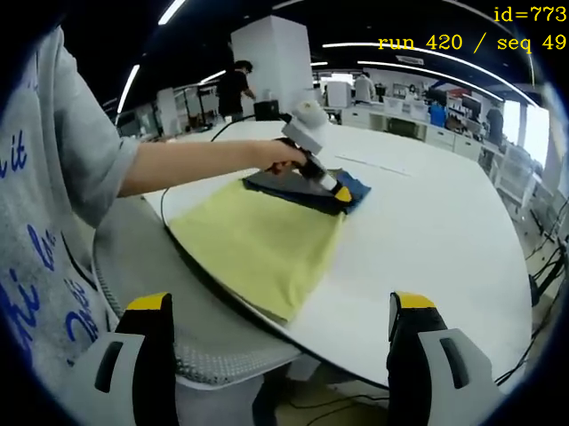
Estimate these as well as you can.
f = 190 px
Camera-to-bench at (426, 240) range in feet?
0.9
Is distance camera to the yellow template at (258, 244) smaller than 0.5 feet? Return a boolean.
False
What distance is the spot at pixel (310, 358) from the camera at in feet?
0.6
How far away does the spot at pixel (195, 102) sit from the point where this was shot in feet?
16.6
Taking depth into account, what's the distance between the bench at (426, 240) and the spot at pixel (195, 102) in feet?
22.6
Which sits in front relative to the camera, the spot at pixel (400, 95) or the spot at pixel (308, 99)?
spot at pixel (308, 99)
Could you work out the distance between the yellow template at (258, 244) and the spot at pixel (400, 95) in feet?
23.2
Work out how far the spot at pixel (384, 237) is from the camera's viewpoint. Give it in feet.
1.0
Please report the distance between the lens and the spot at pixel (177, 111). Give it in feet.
16.0
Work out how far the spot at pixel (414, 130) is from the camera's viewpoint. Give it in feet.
7.8
